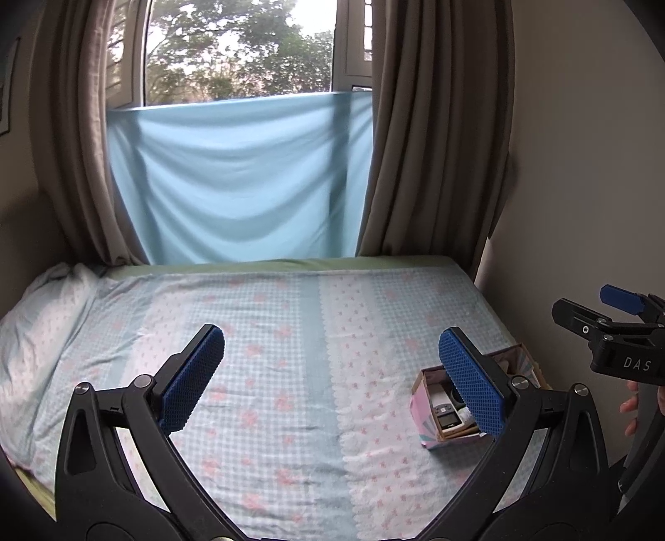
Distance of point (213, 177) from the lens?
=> 92.6 cm
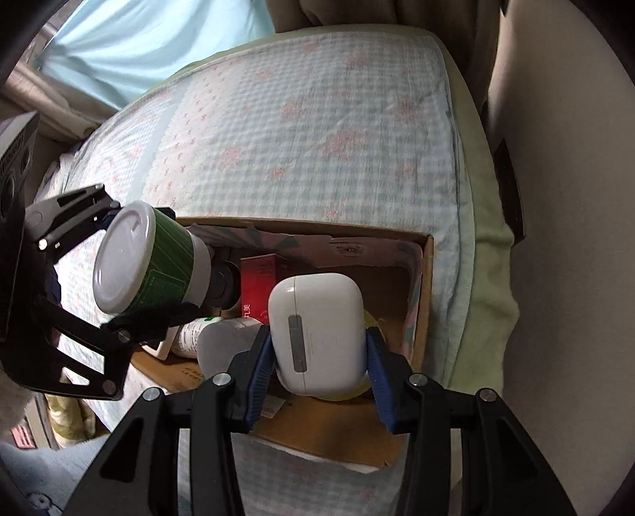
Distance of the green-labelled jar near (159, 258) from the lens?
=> 9.2 cm
